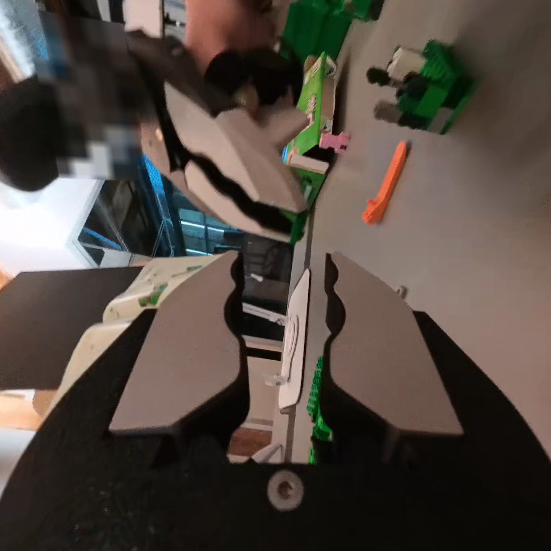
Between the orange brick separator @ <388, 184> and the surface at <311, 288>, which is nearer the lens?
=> The orange brick separator @ <388, 184>.
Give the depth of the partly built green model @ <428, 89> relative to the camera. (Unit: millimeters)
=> 180 millimeters.
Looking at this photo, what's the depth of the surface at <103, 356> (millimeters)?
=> 78 millimeters.
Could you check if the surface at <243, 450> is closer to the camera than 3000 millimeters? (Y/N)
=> Y.
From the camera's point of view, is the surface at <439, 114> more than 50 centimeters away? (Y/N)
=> N.
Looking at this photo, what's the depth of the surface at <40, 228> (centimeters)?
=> 277.0 centimeters.
